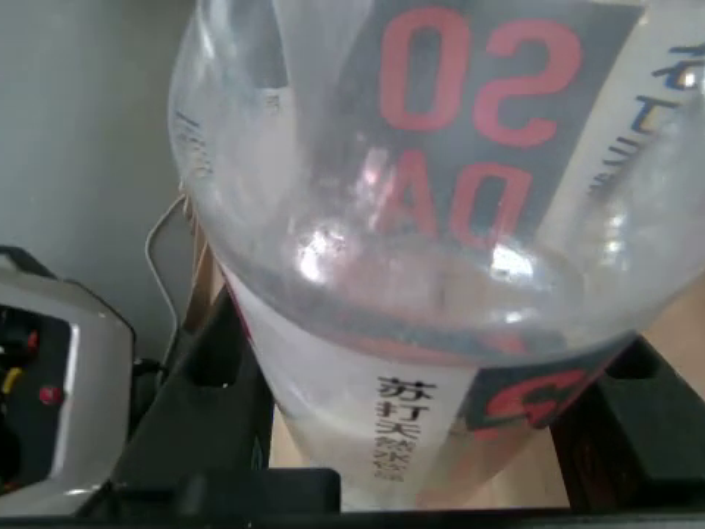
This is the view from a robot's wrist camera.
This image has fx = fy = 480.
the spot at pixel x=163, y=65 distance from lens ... 1.53 metres.
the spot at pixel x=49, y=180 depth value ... 1.20 metres.
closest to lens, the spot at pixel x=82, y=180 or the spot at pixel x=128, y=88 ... The spot at pixel x=82, y=180.
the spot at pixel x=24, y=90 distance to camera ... 1.31 metres.
